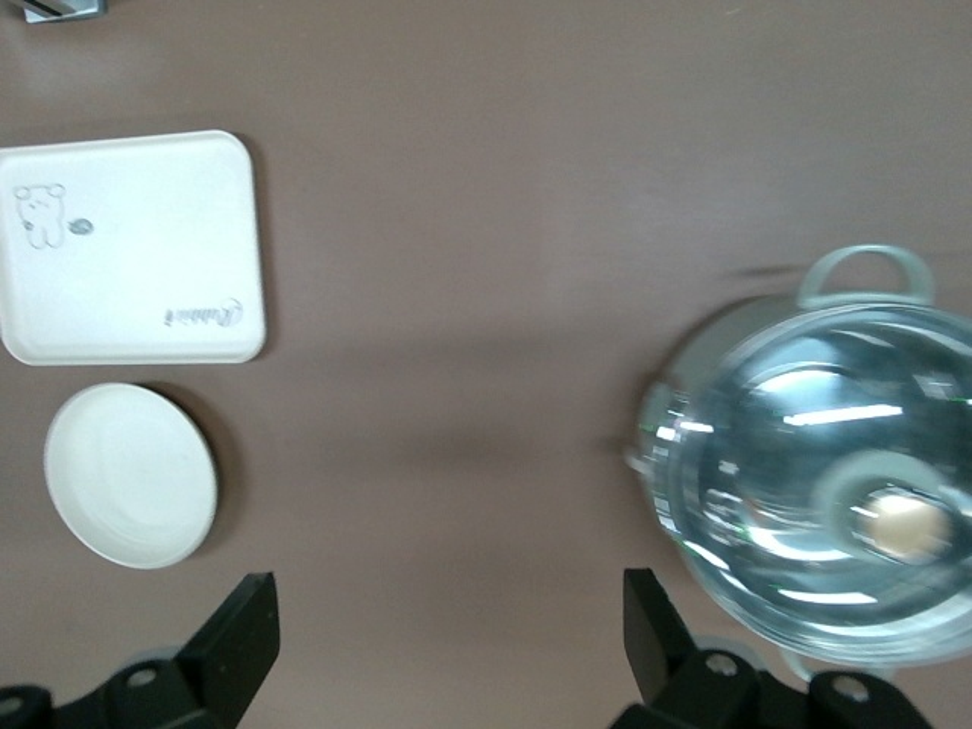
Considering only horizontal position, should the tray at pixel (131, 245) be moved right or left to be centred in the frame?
right

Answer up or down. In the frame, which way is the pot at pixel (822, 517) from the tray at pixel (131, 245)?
down

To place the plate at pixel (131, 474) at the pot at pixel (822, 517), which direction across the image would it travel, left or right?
right

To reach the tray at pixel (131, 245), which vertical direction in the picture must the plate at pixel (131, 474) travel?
up

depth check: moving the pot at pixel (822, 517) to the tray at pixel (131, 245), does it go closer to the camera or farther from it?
farther

